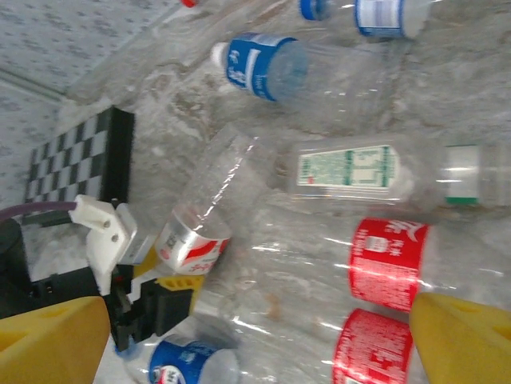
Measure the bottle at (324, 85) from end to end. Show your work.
True span ≈ 17.2 cm
Edges: (223, 70), (385, 95)
Span in pixels = √((385 − 223)² + (95 − 70)²) = 164 px
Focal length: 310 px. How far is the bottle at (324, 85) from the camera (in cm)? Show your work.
Depth = focal length × true span / span in pixels = 310 × 17.2 / 164 = 32.5 cm
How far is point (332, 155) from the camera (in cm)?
24.0
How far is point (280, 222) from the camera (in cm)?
32.8
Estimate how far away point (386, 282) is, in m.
0.200
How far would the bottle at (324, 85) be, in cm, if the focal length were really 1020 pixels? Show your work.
Depth = focal length × true span / span in pixels = 1020 × 17.2 / 164 = 107.0 cm
